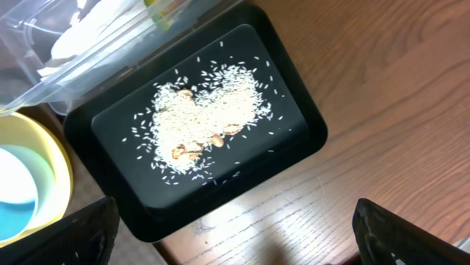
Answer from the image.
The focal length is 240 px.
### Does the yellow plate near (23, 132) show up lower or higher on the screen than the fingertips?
Higher

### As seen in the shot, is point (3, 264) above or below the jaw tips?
Below

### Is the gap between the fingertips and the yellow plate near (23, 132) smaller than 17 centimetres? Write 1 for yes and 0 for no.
0

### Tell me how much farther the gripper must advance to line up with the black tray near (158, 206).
0.185 metres

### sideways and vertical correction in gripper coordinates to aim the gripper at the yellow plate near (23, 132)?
Left: 0.275 metres, down: 0.059 metres

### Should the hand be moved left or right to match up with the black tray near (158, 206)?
Left

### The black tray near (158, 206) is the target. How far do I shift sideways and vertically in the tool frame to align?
Left: 0.104 metres, down: 0.160 metres

